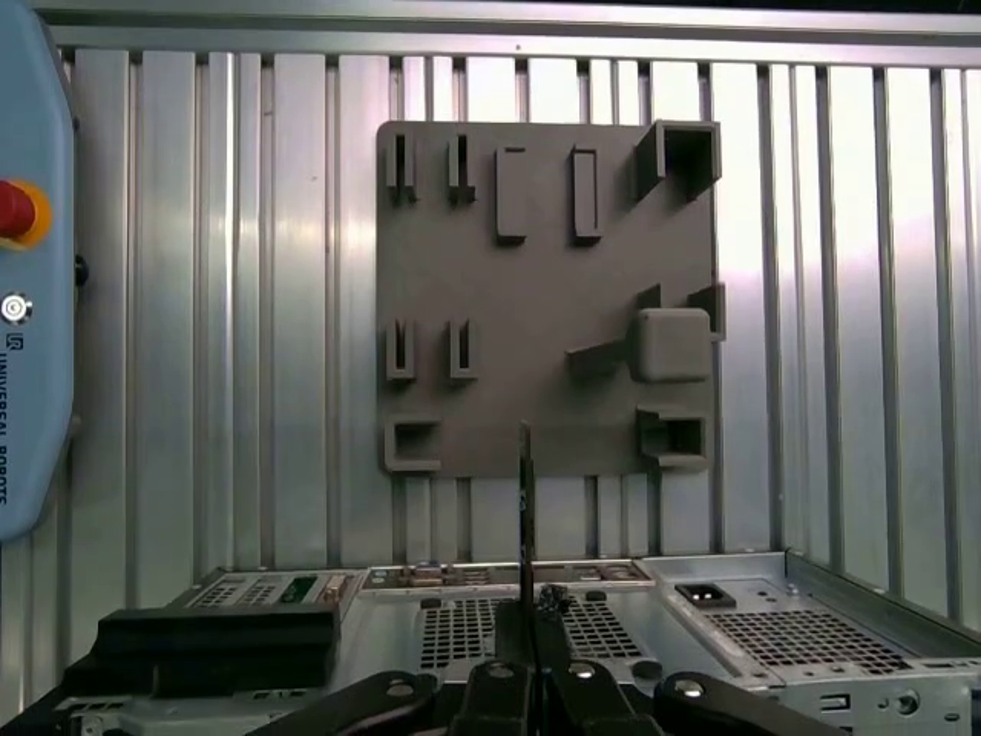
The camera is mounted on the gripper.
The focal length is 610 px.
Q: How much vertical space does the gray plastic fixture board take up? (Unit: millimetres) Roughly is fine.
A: 142 mm
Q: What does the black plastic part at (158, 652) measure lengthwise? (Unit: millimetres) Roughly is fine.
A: 89 mm
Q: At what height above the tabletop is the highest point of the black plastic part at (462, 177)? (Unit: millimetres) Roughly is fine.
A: 27 mm
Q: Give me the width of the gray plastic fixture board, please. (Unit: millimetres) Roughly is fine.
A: 199 mm
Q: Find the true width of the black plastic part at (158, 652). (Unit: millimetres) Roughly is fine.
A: 33 mm
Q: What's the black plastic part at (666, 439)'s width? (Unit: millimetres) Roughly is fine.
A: 40 mm
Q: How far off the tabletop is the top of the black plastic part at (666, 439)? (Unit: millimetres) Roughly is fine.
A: 43 mm
